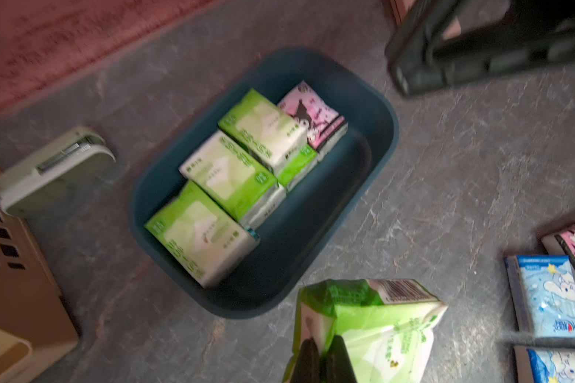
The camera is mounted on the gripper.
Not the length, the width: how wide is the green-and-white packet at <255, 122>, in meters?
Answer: It's about 0.051 meters across.
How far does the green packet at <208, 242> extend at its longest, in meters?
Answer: Roughly 0.075 meters at its longest.
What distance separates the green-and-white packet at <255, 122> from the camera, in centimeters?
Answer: The camera is 24.3 centimeters from the green-and-white packet at <255, 122>.
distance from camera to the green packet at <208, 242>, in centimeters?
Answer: Its depth is about 20.7 centimeters.
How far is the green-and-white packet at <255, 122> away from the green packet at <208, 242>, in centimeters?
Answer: I get 11.5 centimeters.
